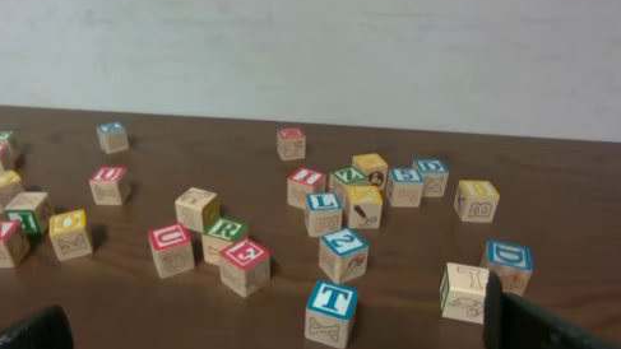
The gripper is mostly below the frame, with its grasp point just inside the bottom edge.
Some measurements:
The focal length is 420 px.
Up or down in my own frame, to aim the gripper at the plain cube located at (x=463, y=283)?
Down
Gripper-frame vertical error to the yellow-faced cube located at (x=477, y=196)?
10.0 centimetres down
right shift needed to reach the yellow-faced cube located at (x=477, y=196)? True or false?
True
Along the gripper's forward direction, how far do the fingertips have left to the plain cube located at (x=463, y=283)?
Approximately 17.0 centimetres
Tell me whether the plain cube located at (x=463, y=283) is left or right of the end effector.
Right
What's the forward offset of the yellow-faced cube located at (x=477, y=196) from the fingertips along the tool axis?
Approximately 28.6 centimetres
